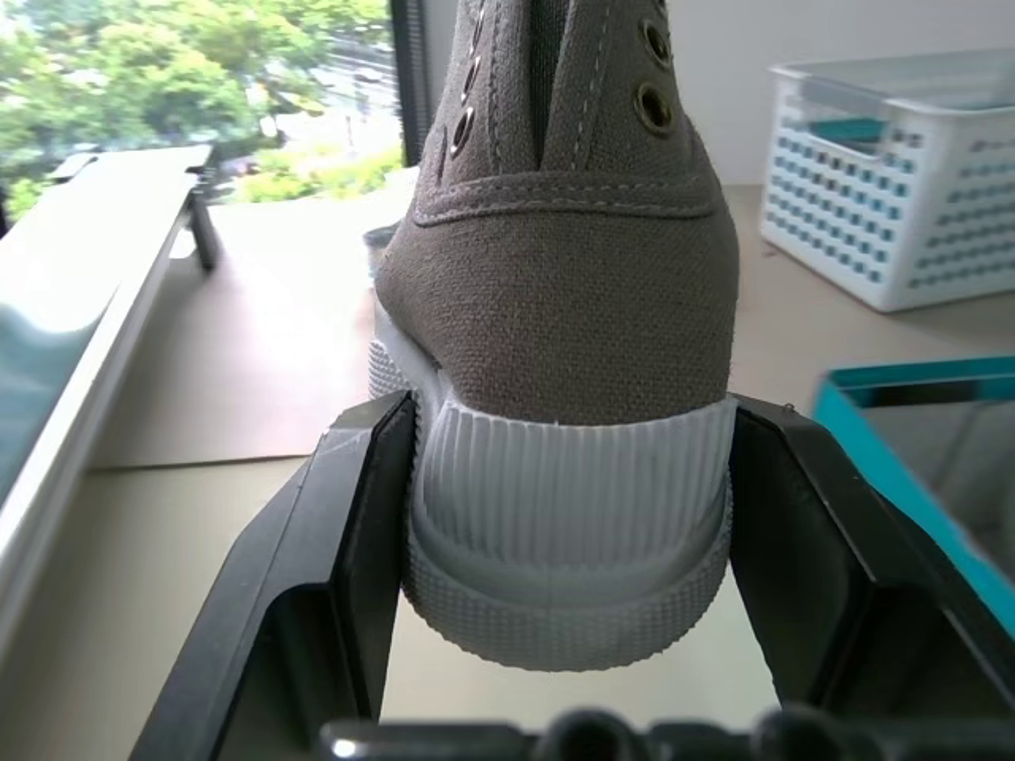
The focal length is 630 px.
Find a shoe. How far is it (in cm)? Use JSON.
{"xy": [559, 270], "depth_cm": 7.1}
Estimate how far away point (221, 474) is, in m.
0.306
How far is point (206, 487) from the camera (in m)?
0.299
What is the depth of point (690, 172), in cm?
7.6
